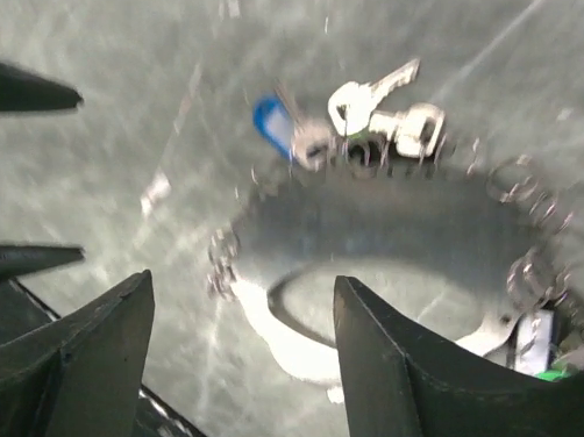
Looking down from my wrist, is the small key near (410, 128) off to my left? No
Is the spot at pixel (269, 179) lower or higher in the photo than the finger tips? The spot at pixel (269, 179) is higher in the photo.
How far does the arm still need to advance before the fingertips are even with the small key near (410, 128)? The along-axis distance from the fingertips to the small key near (410, 128) works out to 0.129 meters.
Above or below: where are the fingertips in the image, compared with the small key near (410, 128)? In the image, the fingertips are below the small key near (410, 128).
